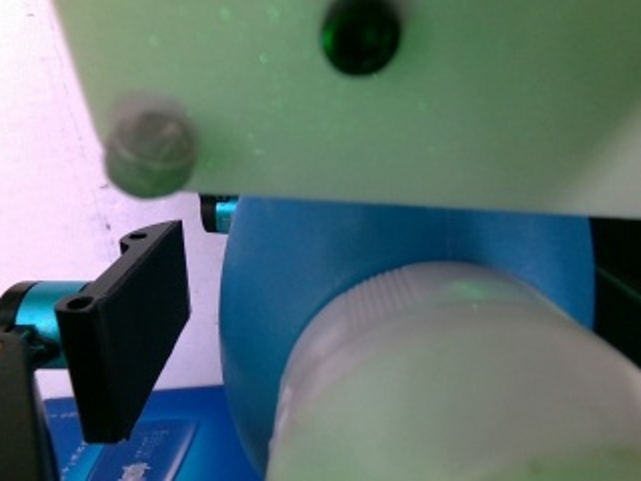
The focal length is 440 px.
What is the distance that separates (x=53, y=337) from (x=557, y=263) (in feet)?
0.322

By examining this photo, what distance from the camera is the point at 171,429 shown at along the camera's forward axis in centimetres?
32.1

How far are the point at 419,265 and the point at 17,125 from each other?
34.9 centimetres

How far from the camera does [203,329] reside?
0.358 metres

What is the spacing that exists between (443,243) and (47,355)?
8.1cm

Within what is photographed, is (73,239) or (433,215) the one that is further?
(73,239)

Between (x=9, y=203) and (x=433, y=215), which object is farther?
(x=9, y=203)

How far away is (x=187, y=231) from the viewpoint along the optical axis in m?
0.335

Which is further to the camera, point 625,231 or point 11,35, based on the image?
point 625,231

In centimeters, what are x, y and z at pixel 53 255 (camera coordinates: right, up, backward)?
(-21.1, -1.2, -33.7)

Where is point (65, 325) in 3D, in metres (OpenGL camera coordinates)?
(-0.049, -0.016, -0.082)

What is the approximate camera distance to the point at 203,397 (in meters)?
0.357

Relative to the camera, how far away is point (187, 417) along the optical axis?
33.4cm

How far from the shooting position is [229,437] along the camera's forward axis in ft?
1.015

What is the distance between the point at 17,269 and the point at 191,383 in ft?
0.551

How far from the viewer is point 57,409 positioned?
35.4cm

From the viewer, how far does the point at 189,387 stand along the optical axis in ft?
1.221
